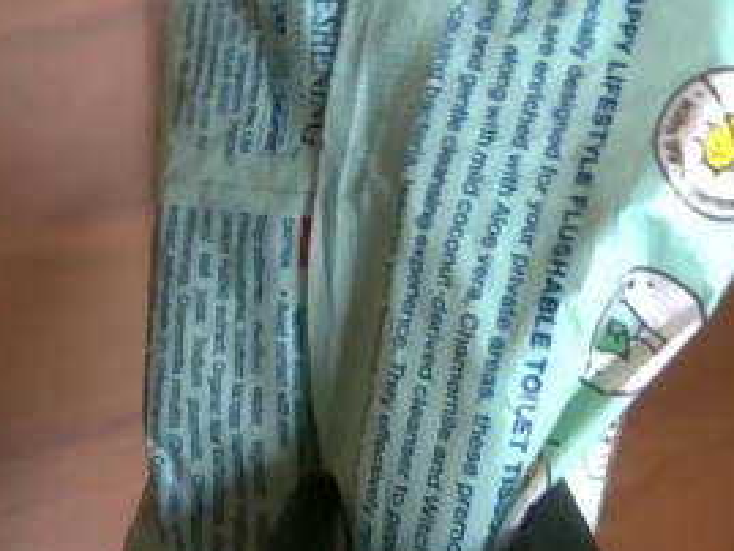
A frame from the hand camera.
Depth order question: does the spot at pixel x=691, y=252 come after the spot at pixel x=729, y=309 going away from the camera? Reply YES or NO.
NO
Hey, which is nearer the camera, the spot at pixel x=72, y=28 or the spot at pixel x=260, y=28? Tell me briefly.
the spot at pixel x=260, y=28
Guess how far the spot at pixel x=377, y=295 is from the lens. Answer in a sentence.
The spot at pixel x=377, y=295 sits about 8.6 centimeters away.
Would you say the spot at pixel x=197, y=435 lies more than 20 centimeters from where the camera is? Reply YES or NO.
NO
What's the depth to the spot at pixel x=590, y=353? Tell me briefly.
Close to 8.0 centimeters.
